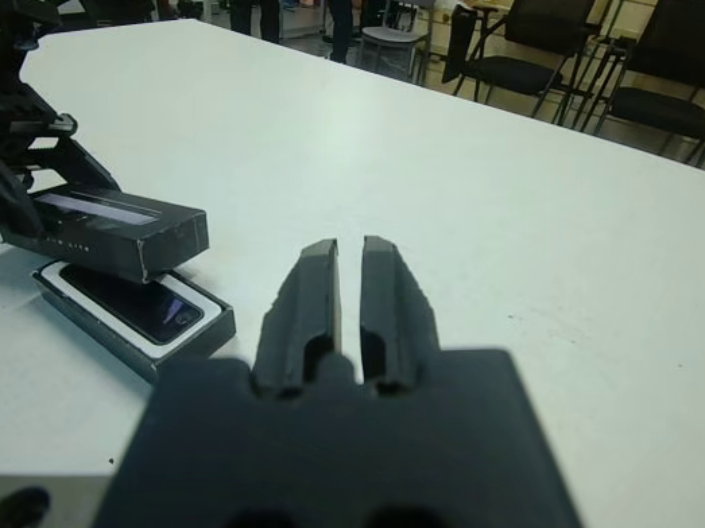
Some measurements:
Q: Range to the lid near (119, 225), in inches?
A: 8.5
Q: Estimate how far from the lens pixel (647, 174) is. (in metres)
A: 0.470
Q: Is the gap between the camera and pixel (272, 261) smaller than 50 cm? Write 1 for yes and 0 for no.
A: 1
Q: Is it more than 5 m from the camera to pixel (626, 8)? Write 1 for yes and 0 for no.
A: 0
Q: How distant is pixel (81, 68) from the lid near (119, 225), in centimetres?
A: 50.5
